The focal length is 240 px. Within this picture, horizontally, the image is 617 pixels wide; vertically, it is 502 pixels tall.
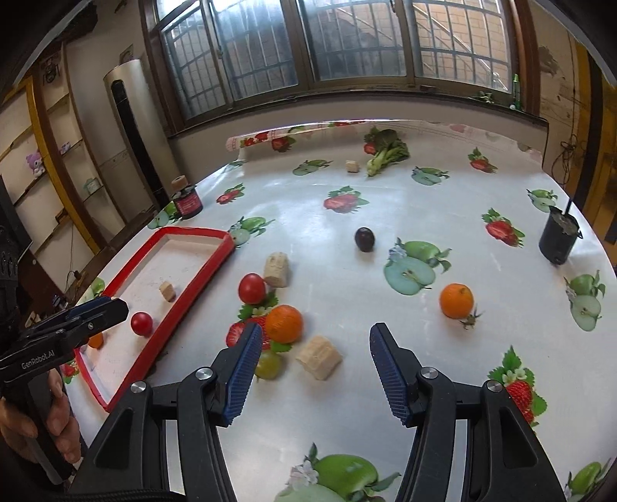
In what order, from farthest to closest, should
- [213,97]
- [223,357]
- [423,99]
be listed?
[213,97], [423,99], [223,357]

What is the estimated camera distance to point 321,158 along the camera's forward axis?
55.3 centimetres

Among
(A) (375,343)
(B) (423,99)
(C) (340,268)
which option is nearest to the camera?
(A) (375,343)

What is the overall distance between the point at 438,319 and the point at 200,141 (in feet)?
6.771

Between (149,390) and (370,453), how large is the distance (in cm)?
16.0

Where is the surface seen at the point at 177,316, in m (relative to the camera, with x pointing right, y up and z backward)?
(-0.164, -0.061, -0.246)

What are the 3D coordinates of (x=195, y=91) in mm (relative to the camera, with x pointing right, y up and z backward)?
(-1064, 1561, -1494)

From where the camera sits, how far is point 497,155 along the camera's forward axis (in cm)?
40.9

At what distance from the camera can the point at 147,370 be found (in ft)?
0.664

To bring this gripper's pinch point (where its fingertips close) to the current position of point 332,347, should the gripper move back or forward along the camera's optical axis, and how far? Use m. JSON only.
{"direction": "forward", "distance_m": 0.057}

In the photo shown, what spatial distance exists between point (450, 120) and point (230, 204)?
1141 millimetres

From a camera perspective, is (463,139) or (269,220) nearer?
(269,220)

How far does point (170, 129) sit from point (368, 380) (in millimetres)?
2373

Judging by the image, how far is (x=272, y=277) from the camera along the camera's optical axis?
258 millimetres

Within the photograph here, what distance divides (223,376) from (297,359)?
12.3 cm

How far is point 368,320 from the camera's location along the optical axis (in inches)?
8.79

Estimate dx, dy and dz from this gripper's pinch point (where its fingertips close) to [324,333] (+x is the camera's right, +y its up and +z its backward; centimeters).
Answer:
(0.8, -2.8, -9.3)

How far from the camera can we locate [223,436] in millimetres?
158

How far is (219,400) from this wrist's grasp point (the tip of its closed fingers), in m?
0.072

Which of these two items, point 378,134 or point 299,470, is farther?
point 378,134

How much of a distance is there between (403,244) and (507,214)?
0.716 feet

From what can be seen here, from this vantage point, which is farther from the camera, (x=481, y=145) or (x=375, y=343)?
(x=481, y=145)

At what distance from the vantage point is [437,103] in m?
0.863

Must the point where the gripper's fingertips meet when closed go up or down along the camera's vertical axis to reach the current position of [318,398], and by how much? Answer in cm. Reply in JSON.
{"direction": "down", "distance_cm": 7.4}

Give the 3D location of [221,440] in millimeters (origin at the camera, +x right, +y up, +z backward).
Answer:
(-82, -154, -156)

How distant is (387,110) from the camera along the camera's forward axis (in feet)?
3.310

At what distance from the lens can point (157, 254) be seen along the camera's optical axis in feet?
1.259
